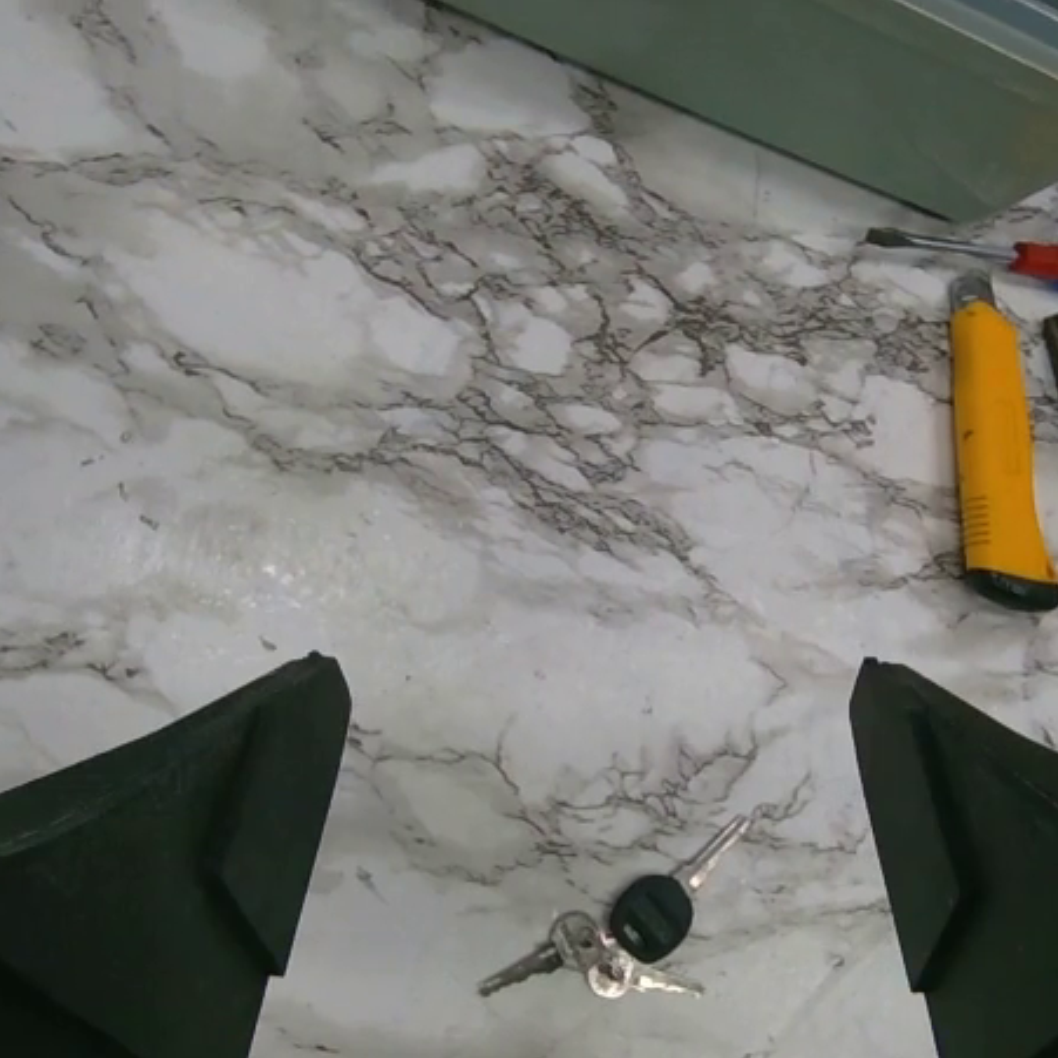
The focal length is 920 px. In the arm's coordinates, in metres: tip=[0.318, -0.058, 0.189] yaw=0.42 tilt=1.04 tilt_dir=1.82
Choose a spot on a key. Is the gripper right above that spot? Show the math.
Key: pixel (648, 920)
Spot straight below the gripper: (474, 692)
Offset right in the picture ≈ 0.062 m
Offset up in the picture ≈ -0.079 m
Picture right, in the arm's axes = (cos(yaw), sin(yaw)) = (cos(0.42), sin(0.42)) = (0.913, 0.408)
Picture up, in the arm's axes = (-sin(yaw), cos(yaw)) = (-0.408, 0.913)
Move = offset right * picture right + offset up * picture up = 0.062 * (0.913, 0.408) + (-0.079) * (-0.408, 0.913) = (0.089, -0.047) m
Goal = tip + move = (0.318, -0.058) + (0.089, -0.047) = (0.407, -0.105) m
Length of the move = sqrt(0.089^2 + (-0.047)^2) = 0.101 m
Lined up (within 0.02 m)? 0.101 >= 0.02, so no
